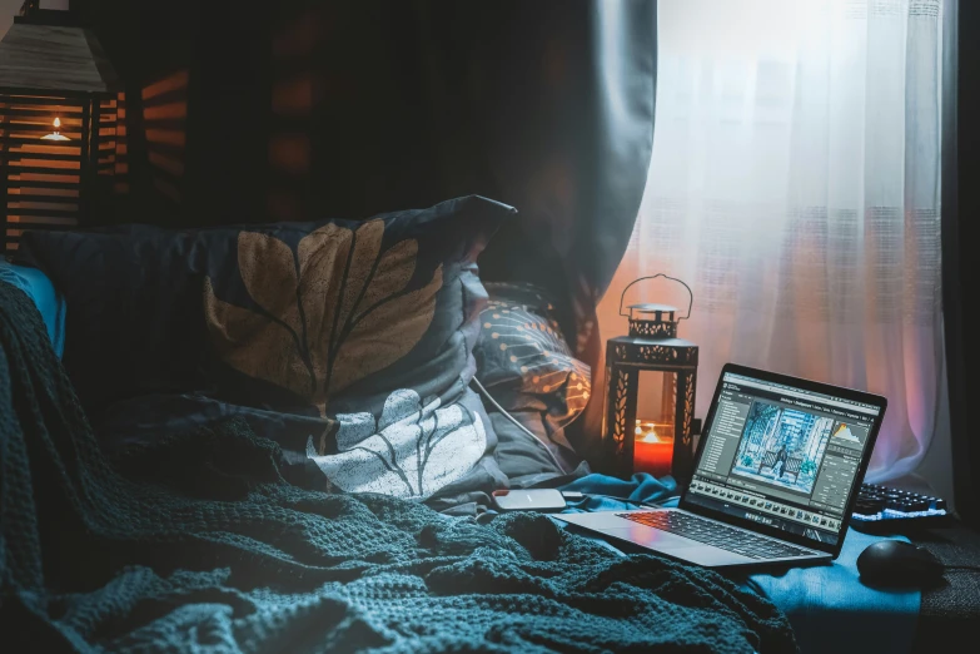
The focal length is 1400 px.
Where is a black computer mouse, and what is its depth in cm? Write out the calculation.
Position in the image: (899, 565)
Edge pixels: (857, 560), (943, 569)
Size in the image = sqrt((943 - 857)^2 + (569 - 560)^2) = 86 px
True size: about 10.4 cm
Depth = focal length * true size / size in the image = 1400 * 10.4 / 86 = 169.3 cm
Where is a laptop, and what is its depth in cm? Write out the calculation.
Position in the image: (760, 476)
Edge pixels: (637, 546), (885, 404)
Size in the image = sqrt((885 - 637)^2 + (546 - 404)^2) = 286 px
True size: about 38.5 cm
Depth = focal length * true size / size in the image = 1400 * 38.5 / 286 = 188.5 cm
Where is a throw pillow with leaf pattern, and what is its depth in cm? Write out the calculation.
Position in the image: (302, 331)
Edge pixels: (24, 256), (474, 368)
Size in the image = sqrt((474 - 24)^2 + (368 - 256)^2) = 464 px
True size: about 65.0 cm
Depth = focal length * true size / size in the image = 1400 * 65.0 / 464 = 196.1 cm
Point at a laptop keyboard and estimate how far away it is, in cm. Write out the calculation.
Position in the image: (714, 534)
Edge pixels: (616, 514), (811, 551)
Size in the image = sqrt((811 - 616)^2 + (551 - 514)^2) = 198 px
True size: about 26.2 cm
Depth = focal length * true size / size in the image = 1400 * 26.2 / 198 = 185.3 cm
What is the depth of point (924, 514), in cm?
197.6
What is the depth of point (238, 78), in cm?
253.5
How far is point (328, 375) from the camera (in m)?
1.954
